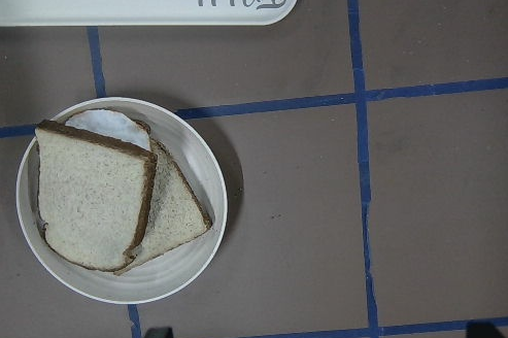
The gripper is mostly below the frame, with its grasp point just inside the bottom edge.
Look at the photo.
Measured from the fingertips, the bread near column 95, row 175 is 324 mm away.
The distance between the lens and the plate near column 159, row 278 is 474 mm.
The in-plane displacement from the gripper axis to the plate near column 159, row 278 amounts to 134 mm left and 91 mm down.
